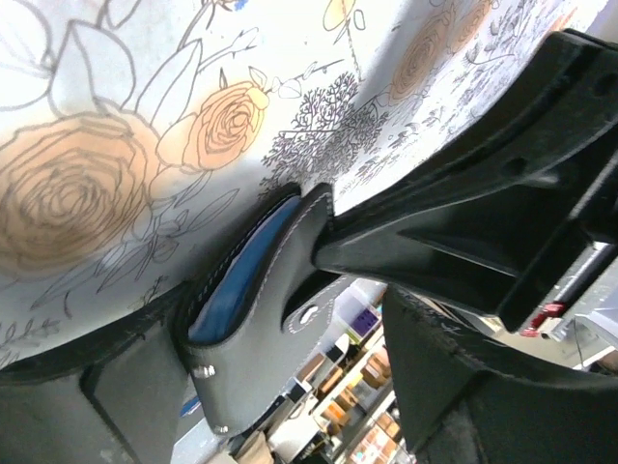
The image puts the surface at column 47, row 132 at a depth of 0.07 m.
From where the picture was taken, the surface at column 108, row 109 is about 0.07 m away.
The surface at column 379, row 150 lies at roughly 0.21 m from the camera.
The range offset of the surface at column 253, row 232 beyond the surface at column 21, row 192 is 0.07 m.
